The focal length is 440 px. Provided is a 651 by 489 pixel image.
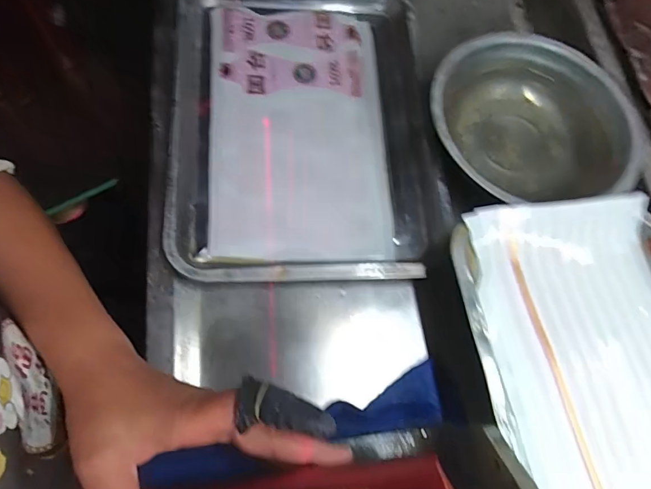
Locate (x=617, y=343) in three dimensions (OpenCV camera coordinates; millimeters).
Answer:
(236, 80, 359)

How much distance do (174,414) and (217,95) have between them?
0.336 metres

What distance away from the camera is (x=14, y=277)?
0.298 meters

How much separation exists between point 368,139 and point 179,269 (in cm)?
23.1

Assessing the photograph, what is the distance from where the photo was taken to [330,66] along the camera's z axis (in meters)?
0.485

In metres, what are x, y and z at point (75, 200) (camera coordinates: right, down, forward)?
(-0.333, -0.058, 0.577)

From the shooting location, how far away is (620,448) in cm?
34.8

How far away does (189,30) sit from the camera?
47.4cm

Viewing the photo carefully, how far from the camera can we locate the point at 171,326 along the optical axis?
356 millimetres

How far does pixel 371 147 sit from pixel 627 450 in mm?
340

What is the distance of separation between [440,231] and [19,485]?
35.3 centimetres

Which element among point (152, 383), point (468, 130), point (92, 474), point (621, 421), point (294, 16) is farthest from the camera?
point (294, 16)

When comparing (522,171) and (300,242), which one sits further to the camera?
(522,171)

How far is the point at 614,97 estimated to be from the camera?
0.435 m

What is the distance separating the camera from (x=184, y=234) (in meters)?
0.383

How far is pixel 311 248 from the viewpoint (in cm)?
40.0

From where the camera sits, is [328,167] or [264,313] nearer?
[264,313]

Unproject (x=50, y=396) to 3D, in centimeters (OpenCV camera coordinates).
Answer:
(-19.1, 10.5, 29.7)

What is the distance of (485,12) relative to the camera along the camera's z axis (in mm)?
601

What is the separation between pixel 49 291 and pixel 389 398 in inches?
10.62

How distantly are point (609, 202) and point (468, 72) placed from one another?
0.187 metres

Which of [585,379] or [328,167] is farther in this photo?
[328,167]

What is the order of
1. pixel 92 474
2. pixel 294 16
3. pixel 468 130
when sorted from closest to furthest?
pixel 92 474
pixel 468 130
pixel 294 16
